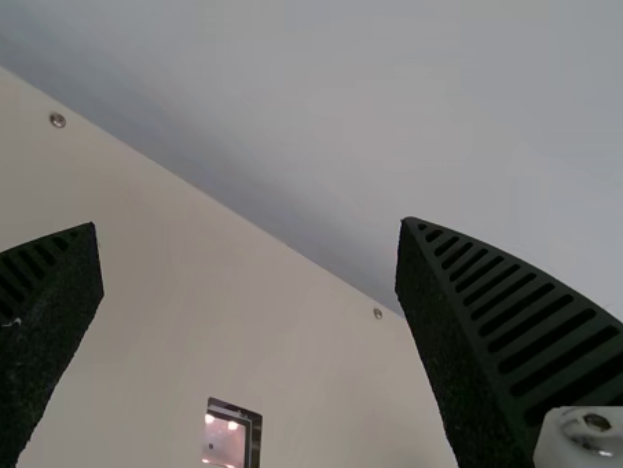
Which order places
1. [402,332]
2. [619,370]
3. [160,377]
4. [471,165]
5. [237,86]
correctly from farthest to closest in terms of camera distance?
[402,332] > [471,165] > [237,86] > [160,377] > [619,370]

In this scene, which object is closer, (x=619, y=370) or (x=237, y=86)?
(x=619, y=370)

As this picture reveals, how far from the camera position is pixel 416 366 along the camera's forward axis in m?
0.70

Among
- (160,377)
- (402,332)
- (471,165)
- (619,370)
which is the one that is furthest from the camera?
(402,332)

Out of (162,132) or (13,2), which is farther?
(162,132)

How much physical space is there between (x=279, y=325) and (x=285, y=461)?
0.13m

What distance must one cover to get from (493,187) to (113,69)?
41.0cm

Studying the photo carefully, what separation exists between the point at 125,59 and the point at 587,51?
0.41 meters

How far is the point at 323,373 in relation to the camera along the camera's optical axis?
56.3 cm

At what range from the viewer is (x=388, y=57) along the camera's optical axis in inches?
18.67

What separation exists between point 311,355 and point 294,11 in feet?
1.09

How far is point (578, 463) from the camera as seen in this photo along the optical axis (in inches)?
2.59

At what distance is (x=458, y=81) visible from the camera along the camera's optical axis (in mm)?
497

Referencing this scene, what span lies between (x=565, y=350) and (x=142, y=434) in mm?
363

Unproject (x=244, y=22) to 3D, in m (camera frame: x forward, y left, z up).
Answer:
(0.441, 0.056, 0.175)

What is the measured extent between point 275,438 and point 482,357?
428 millimetres

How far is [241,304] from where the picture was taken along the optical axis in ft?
1.68

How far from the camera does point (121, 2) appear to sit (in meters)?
0.42

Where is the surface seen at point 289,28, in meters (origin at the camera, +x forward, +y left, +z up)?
(0.448, 0.019, 0.172)

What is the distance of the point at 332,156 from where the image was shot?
1.830ft

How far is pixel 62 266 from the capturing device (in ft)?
0.36

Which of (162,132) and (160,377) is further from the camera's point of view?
(162,132)

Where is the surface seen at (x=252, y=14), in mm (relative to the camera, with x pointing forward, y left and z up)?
(437, 49, 180)
